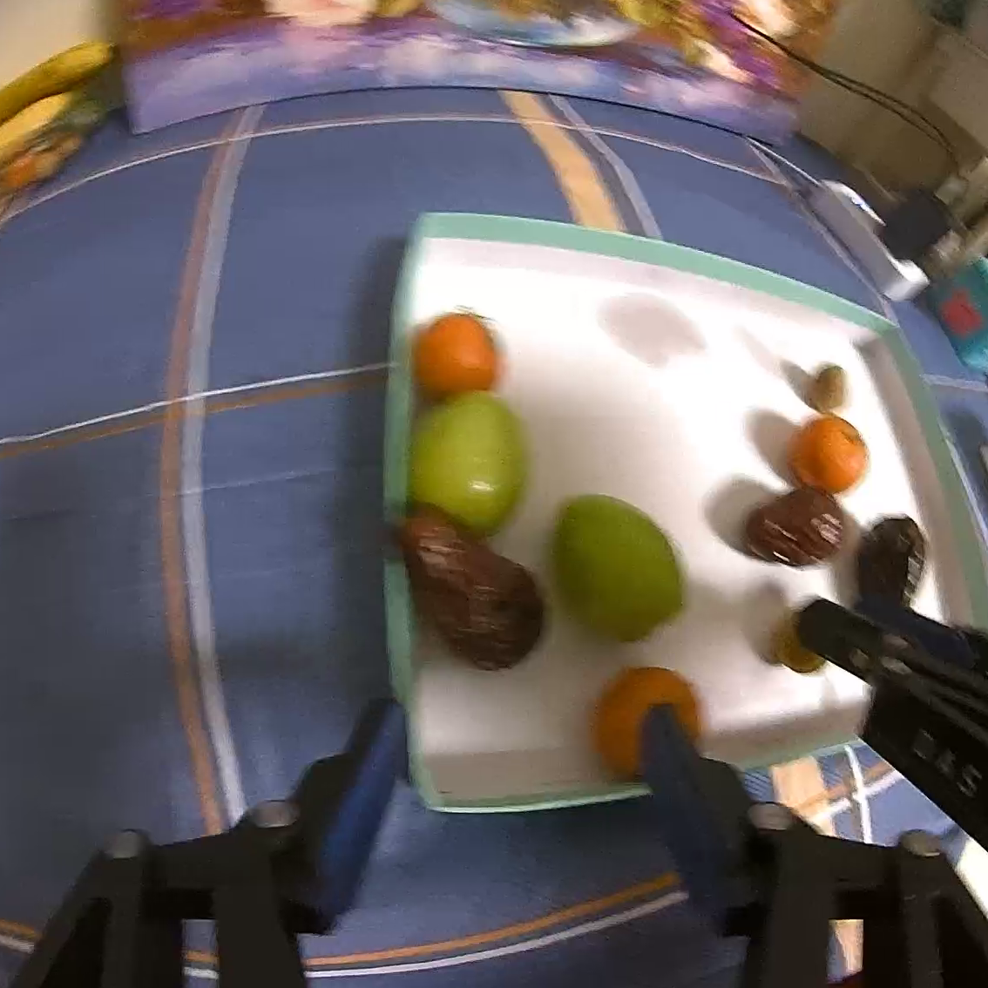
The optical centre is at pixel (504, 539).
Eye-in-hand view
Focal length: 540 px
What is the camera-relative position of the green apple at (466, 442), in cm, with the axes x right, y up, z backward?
(-1.4, 3.6, -14.9)

